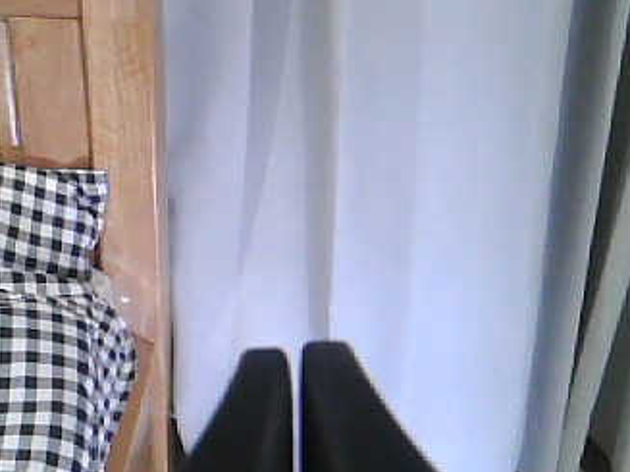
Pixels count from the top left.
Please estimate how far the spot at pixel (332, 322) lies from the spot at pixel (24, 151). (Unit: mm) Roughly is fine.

Roughly 359 millimeters

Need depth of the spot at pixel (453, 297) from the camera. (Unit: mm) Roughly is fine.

Roughly 1076 millimeters

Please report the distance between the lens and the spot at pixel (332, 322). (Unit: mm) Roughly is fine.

Roughly 1012 millimeters

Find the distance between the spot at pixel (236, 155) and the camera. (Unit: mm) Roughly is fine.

Roughly 1006 millimeters

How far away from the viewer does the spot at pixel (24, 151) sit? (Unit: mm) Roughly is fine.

Roughly 888 millimeters

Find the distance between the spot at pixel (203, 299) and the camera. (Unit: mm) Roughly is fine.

Roughly 1046 millimeters

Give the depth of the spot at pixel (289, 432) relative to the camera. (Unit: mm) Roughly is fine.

Roughly 96 millimeters

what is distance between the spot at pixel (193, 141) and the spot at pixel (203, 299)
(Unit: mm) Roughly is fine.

Roughly 176 millimeters

